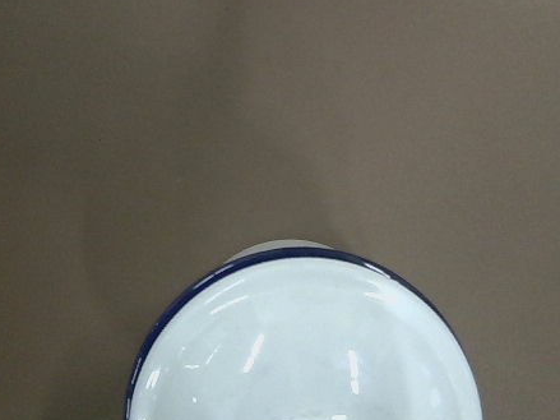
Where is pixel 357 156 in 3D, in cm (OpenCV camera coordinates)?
(3.7, -2.5, 28.1)

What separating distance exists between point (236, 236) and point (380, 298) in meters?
0.123

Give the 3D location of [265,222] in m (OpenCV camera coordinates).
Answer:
(-0.007, 0.006, 0.282)

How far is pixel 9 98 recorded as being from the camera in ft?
0.906

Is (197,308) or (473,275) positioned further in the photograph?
(473,275)

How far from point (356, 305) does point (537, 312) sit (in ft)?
0.518

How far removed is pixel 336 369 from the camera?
6.58 inches

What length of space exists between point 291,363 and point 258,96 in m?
0.148

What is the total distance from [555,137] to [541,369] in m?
0.111

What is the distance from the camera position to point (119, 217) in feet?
0.918

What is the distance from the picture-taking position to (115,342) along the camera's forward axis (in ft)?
0.926

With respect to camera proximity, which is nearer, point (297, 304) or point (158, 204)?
point (297, 304)

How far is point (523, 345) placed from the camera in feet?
0.942

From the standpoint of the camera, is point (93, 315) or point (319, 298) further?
point (93, 315)

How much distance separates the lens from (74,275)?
0.281 metres

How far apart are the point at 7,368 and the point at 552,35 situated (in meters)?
0.303

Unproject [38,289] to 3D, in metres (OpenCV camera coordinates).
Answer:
(-0.114, 0.037, 0.280)

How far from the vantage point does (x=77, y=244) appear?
28.0 centimetres

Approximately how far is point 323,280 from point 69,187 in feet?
0.524

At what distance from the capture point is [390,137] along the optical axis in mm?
281

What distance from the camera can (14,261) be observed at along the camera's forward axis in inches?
11.00
